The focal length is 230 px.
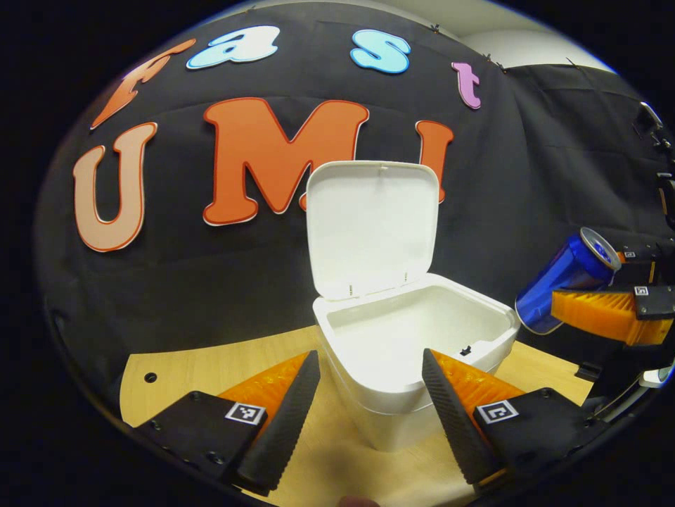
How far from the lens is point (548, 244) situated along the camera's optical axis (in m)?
0.542

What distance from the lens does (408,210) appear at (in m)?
0.293

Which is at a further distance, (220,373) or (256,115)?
(220,373)

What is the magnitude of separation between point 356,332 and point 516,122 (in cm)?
100.2

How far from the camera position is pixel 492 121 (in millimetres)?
570

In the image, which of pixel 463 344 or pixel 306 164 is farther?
pixel 306 164

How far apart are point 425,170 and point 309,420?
1.767 feet

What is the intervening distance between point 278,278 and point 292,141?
360 millimetres

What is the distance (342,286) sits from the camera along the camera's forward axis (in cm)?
29.9

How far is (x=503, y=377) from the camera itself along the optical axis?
0.979 ft

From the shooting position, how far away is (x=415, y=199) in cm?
28.9

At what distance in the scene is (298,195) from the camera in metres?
0.479

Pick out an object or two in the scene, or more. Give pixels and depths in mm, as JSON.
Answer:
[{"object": "open white plastic bin", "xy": [411, 345], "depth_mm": 354}]

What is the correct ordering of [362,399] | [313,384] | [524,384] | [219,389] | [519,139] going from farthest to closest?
1. [519,139]
2. [219,389]
3. [524,384]
4. [362,399]
5. [313,384]

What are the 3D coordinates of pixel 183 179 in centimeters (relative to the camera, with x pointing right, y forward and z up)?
(-32.1, 35.9, 17.0)

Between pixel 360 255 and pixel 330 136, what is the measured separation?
1.105 ft

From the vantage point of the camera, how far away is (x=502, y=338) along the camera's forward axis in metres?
0.166

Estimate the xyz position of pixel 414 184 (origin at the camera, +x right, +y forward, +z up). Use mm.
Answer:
(103, 281, 109)
